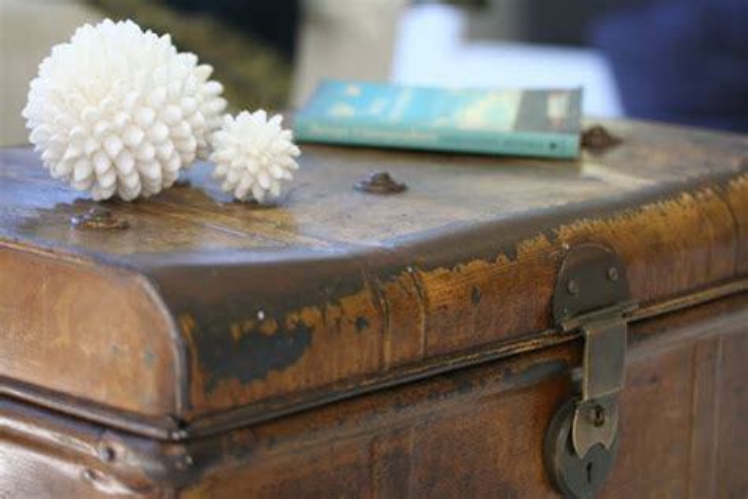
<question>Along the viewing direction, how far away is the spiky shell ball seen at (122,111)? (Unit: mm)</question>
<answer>around 1331 mm</answer>
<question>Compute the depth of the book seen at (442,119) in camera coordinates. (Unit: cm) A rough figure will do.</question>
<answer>around 168 cm</answer>
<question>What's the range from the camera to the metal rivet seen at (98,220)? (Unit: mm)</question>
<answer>around 1287 mm</answer>
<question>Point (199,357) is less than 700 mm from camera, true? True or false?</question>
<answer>false</answer>
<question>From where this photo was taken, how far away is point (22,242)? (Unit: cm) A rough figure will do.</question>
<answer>around 123 cm</answer>
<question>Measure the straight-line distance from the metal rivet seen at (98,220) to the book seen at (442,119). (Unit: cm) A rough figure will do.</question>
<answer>around 45 cm</answer>
